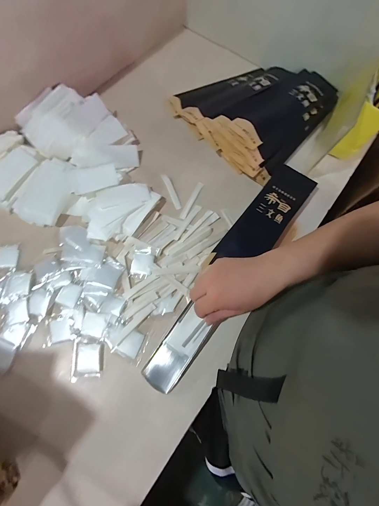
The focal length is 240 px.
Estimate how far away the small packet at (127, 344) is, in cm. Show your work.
Endpoints: (107, 332), (142, 346)
Physical size ≈ 6.1 cm
Size in the image = √((142 − 107)² + (346 − 332)²) = 38 px
Distance from the camera = focal length × physical size / size in the image = 240 × 6.1 / 38 = 38.5 cm
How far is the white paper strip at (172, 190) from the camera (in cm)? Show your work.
Endpoints: (164, 174), (179, 209)
Physical size ≈ 7.9 cm
Size in the image = √((179 − 164)² + (209 − 174)²) = 38 px
Distance from the camera = focal length × physical size / size in the image = 240 × 7.9 / 38 = 49.9 cm
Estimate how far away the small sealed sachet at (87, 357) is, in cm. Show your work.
Endpoints: (76, 338), (75, 382)
Physical size ≈ 7.1 cm
Size in the image = √((76 − 75)² + (382 − 338)²) = 44 px
Distance from the camera = focal length × physical size / size in the image = 240 × 7.1 / 44 = 38.7 cm
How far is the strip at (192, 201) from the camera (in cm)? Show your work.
Endpoints: (201, 182), (181, 219)
Physical size ≈ 8.4 cm
Size in the image = √((201 − 181)² + (219 − 182)²) = 42 px
Distance from the camera = focal length × physical size / size in the image = 240 × 8.4 / 42 = 48.0 cm
